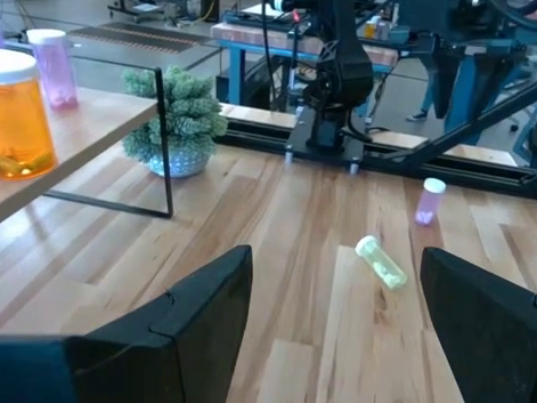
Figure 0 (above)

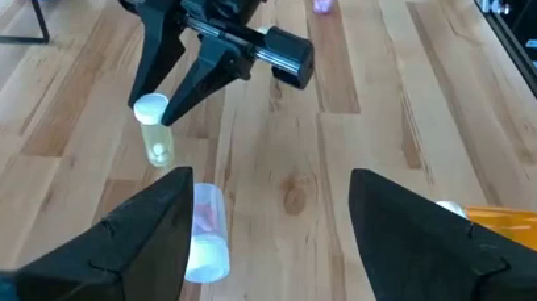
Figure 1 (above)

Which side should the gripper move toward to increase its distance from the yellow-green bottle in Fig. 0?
Left.
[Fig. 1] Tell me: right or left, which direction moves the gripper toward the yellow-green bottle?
Left.
